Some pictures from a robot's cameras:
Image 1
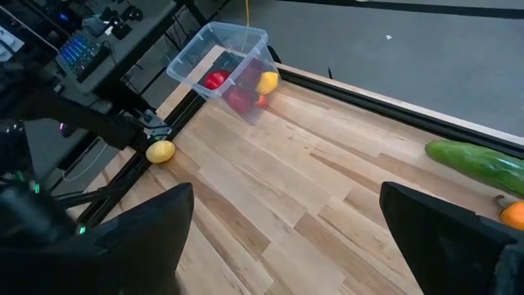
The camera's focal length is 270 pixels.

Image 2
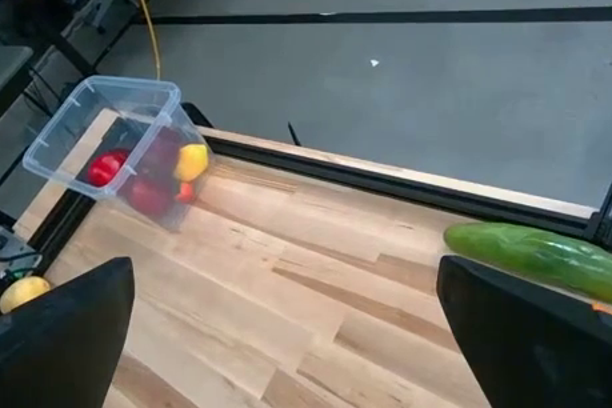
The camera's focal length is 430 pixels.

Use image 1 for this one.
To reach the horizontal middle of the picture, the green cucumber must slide left.
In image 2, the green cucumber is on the right.
